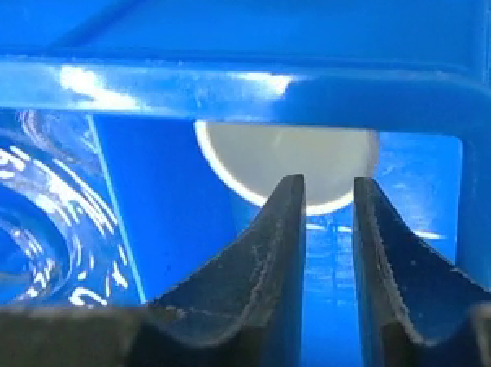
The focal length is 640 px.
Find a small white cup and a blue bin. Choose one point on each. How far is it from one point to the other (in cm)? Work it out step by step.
Small white cup: at (249, 156), depth ~ 15.9 cm
Blue bin: at (143, 41), depth ~ 11.8 cm
Gap in the image plane ~ 2.9 cm
Depth gap = 15.9 - 11.8 = 4.1 cm
Straight-line distance = sqrt(gap in the image plane**2 + depth gap**2) = sqrt(2.9**2 + 4.1**2) = 5.0 cm
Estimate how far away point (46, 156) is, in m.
0.159
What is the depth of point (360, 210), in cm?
12.0
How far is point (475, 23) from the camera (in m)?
0.126
